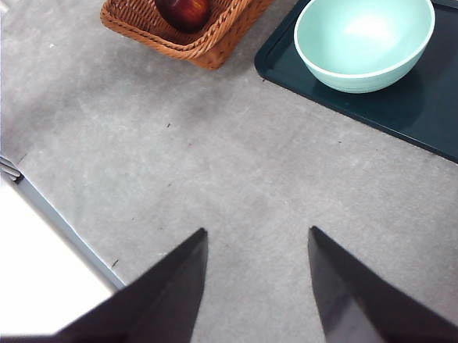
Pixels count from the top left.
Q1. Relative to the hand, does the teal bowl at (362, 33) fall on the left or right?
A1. right

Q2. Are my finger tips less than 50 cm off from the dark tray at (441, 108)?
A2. yes

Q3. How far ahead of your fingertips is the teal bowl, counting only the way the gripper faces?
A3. about 28.7 cm

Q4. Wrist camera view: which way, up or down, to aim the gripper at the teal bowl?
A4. up

